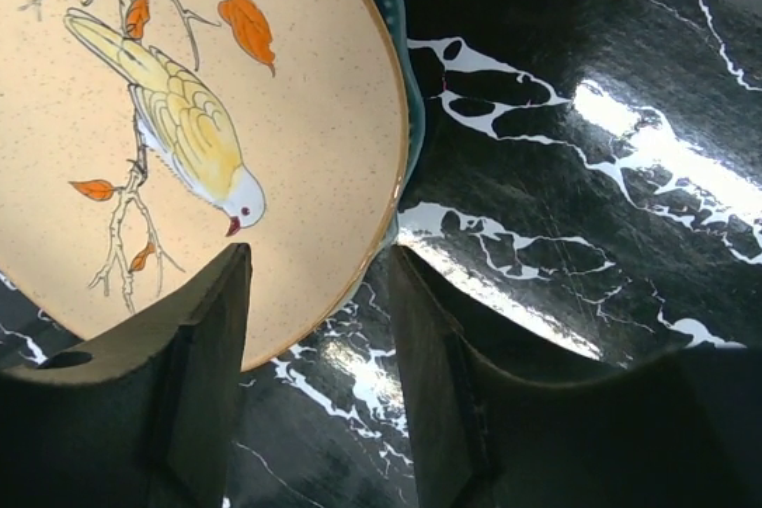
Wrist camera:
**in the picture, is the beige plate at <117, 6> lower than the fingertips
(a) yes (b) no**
(b) no

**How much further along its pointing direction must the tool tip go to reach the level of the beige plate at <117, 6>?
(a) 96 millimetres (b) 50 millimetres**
(a) 96 millimetres

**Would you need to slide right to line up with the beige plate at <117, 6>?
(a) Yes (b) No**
(b) No

